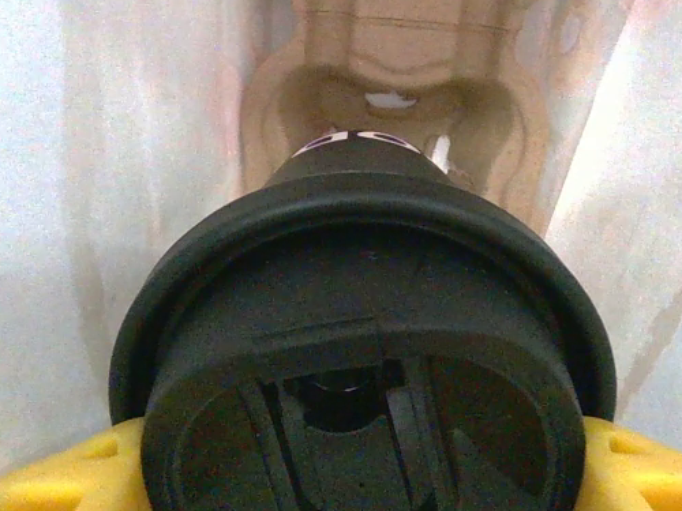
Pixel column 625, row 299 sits 26.1cm from the camera.
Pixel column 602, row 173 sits 23.3cm from the camera.
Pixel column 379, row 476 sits 7.9cm from the camera.
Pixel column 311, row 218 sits 7.8cm from the camera.
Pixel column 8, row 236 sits 26.2cm from the camera.
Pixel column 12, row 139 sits 24.0cm from the camera.
